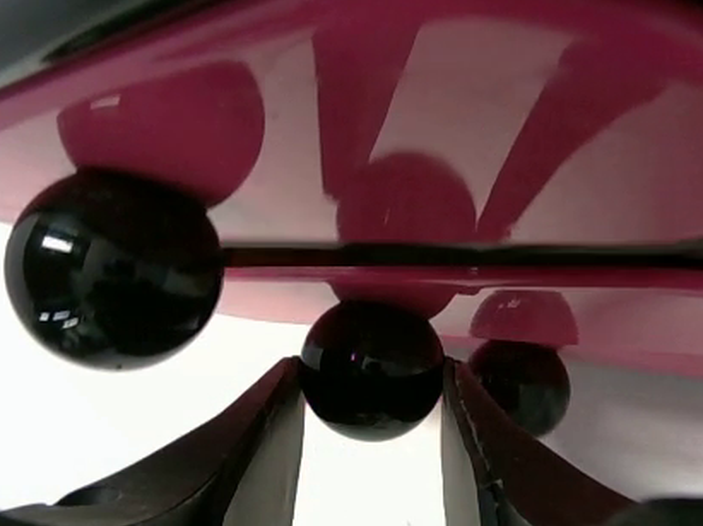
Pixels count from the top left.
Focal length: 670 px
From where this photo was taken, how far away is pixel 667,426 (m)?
About 0.182 meters.
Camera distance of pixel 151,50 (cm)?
Looks like 6.9 centimeters.
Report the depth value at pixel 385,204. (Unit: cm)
9.0 centimeters, roughly.
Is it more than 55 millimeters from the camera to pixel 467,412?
Yep
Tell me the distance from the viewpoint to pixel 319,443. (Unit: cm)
Roughly 27.6 centimeters from the viewpoint.
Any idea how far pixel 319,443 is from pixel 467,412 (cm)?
That's roughly 17.7 centimeters.
